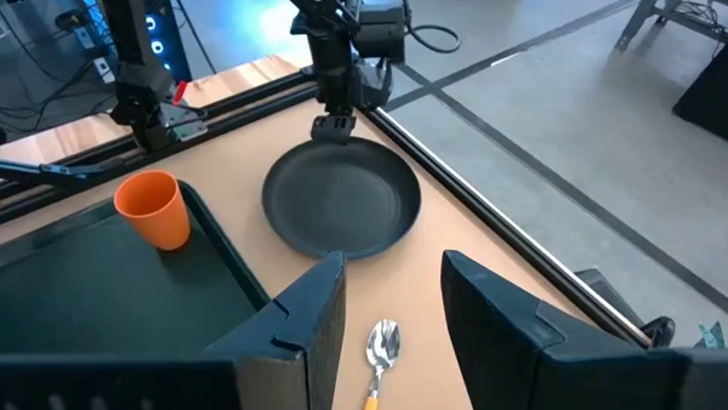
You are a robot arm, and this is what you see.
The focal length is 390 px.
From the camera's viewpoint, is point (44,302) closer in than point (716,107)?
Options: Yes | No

Yes

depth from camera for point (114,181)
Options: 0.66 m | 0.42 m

0.66 m

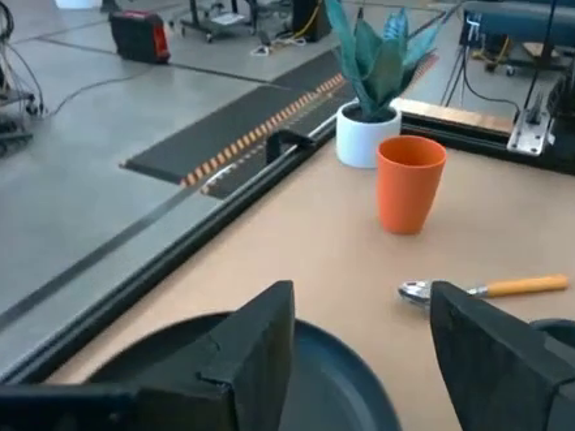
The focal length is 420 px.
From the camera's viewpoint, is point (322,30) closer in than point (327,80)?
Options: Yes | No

No

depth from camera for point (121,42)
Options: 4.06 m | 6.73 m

4.06 m

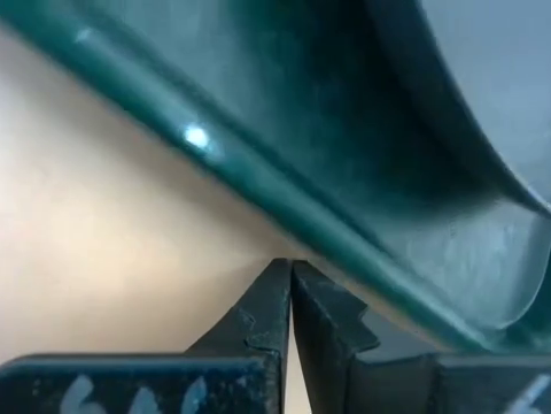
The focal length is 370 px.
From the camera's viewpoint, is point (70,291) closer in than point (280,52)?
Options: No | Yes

Yes

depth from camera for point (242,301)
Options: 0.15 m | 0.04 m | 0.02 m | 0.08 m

0.08 m

